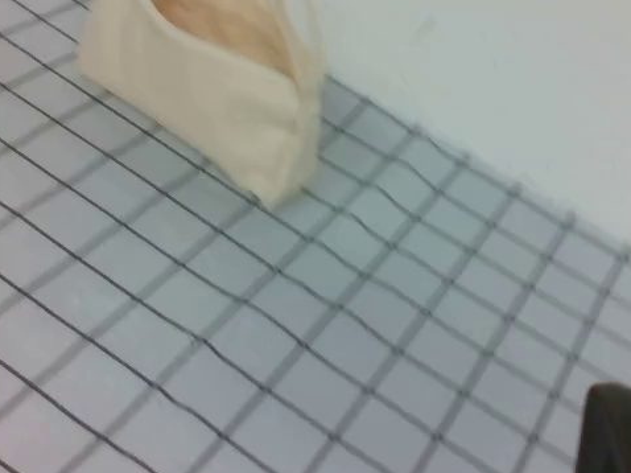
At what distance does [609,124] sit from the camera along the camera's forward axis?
23.15 inches

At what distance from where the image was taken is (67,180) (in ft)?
1.785

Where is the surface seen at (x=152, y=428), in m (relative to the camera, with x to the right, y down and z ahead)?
(-0.088, 0.104, 0.438)

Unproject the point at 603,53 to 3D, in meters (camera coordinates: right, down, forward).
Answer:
(0.202, -0.128, 0.561)

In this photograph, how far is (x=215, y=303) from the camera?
0.505m

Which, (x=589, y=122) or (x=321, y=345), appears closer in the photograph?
(x=321, y=345)

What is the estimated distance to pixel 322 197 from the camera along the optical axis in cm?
59.1

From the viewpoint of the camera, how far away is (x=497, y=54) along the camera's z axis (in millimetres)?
603

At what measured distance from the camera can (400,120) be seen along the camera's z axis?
26.55 inches

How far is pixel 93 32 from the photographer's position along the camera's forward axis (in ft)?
1.897

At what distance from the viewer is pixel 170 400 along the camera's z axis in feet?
1.482

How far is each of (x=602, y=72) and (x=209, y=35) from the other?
28.4cm

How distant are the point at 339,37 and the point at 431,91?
0.090 m

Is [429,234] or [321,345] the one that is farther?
[429,234]

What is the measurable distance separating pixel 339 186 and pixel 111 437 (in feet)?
0.849

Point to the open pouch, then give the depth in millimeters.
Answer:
(201, 74), 515 millimeters

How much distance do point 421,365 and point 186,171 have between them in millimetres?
215
